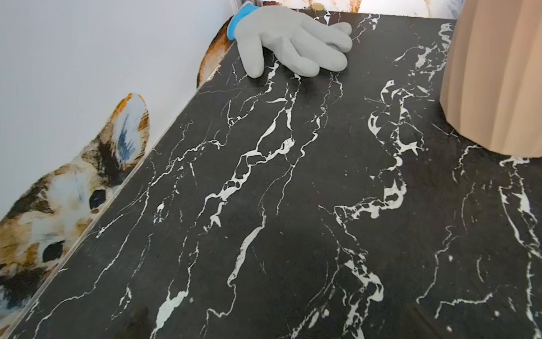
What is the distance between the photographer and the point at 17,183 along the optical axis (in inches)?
8.96

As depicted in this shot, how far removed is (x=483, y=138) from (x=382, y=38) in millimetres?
177

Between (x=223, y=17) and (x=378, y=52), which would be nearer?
(x=378, y=52)

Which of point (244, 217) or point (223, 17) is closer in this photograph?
point (244, 217)

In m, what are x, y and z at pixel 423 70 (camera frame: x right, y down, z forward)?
(0.167, -0.102, 0.278)

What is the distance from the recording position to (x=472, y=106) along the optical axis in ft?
0.642

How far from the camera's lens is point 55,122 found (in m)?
0.242

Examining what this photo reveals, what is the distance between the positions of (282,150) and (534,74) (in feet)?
0.594

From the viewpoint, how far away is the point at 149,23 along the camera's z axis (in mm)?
303

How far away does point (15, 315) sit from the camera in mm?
245

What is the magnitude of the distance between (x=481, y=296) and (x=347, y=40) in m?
0.257

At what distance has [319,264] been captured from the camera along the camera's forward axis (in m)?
0.187

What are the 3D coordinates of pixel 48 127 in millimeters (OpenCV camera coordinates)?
(-200, -35, 238)

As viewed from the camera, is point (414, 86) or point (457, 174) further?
point (414, 86)

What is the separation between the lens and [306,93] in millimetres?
288

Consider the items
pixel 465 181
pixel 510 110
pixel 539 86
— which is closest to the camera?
pixel 539 86

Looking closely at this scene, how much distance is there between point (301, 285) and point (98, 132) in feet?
0.832

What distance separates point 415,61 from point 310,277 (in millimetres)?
253

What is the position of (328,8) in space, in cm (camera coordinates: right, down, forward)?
(9.2, -24.0, 40.9)

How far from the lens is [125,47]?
28.5 centimetres

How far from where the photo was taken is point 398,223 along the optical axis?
19.3 cm

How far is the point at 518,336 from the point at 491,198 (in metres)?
0.086

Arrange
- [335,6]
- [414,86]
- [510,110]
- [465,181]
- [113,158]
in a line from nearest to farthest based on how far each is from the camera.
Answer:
1. [510,110]
2. [465,181]
3. [414,86]
4. [113,158]
5. [335,6]
